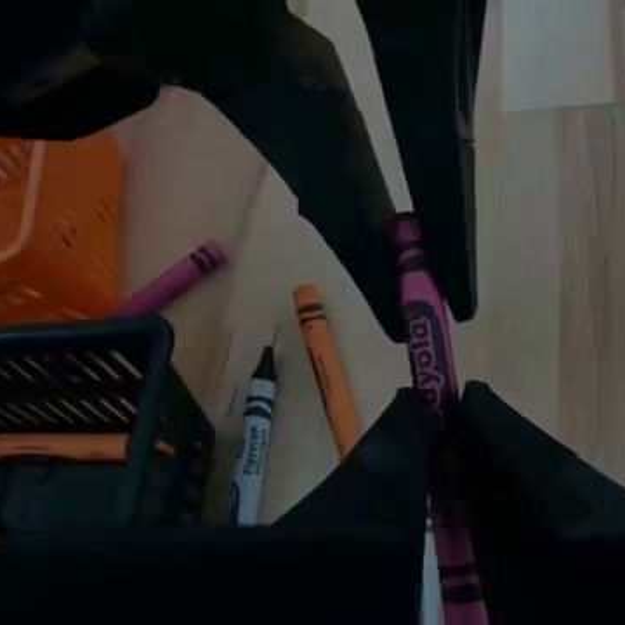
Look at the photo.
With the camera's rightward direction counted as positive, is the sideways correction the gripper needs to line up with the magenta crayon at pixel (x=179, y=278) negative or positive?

negative

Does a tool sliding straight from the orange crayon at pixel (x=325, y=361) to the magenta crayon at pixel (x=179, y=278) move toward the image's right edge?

no

